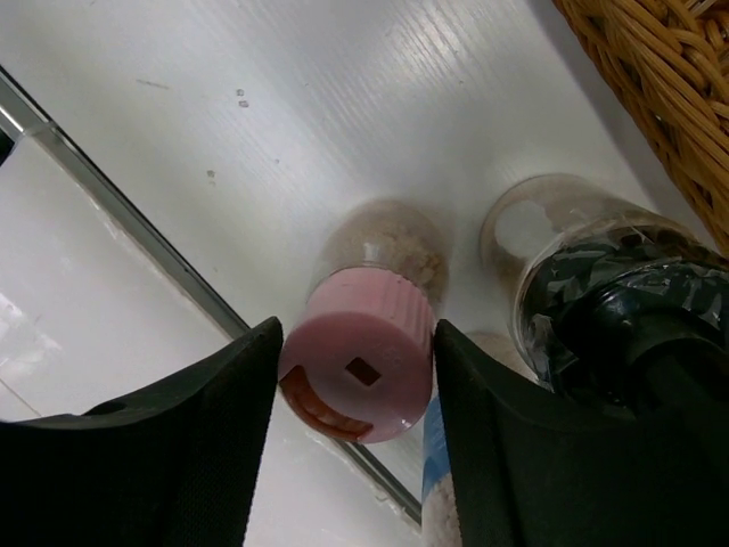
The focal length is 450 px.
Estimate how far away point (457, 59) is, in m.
0.19
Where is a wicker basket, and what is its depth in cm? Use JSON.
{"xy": [658, 51], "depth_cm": 13.2}
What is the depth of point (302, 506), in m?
0.29
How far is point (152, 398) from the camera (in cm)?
8.1
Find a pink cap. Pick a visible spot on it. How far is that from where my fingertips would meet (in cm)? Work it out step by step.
Where the fingertips would meet: at (356, 327), depth: about 14.9 cm
Pink cap: at (355, 365), depth: about 13.1 cm
Forward = object depth - fingertip depth = 13.1 - 14.9 = -1.8 cm
Right of the fingertips: about 0.0 cm
Down from the fingertips: about 0.9 cm
Straight-line distance = sqrt(forward^2 + right^2 + down^2) = sqrt((-1.8)^2 + 0.0^2 + 0.9^2) = 2.0 cm
